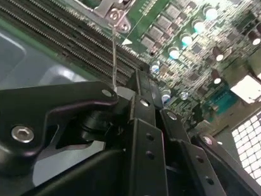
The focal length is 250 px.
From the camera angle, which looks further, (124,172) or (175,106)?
(175,106)

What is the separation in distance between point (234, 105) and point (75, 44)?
0.489 feet

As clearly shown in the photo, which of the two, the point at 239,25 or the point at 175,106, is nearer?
the point at 239,25

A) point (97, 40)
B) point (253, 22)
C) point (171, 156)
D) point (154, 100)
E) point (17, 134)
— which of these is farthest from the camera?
point (97, 40)

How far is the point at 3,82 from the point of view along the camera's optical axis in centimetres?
18.1

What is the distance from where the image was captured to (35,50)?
221 mm

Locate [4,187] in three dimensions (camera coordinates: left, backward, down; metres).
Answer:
(0.034, -0.068, 0.025)

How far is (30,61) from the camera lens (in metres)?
0.212

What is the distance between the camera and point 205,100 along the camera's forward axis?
0.787 feet

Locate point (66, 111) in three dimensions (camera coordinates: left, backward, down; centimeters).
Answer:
(2.4, -9.4, 0.5)

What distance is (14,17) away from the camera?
205mm

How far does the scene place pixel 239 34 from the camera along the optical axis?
0.654 ft

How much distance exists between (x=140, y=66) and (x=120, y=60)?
0.059ft

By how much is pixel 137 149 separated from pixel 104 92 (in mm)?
38

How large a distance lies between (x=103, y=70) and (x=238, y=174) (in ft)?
0.503

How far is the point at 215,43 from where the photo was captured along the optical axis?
0.206 metres

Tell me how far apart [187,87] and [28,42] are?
0.149 metres

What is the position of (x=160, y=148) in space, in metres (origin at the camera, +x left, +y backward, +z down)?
(-0.011, -0.091, 0.018)

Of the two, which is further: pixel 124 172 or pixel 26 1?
pixel 26 1

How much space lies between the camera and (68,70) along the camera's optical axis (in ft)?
0.760

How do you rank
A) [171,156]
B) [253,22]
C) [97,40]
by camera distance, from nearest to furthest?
[171,156]
[253,22]
[97,40]

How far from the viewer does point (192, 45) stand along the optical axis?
209mm

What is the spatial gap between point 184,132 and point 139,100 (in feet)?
0.087
